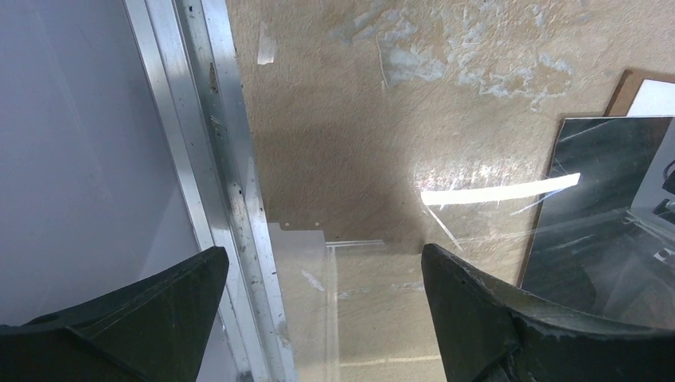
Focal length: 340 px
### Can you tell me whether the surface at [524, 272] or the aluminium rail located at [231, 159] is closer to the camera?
the aluminium rail located at [231, 159]

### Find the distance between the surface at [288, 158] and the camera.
13.1 cm

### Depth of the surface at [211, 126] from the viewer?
13.3 cm

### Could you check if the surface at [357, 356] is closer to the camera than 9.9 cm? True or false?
false

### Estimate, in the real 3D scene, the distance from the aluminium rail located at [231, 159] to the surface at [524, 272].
14.5 cm

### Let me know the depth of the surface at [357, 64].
11.9 cm

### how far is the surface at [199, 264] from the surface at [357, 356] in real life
10.6 cm

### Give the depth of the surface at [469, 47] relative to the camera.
11.9 cm

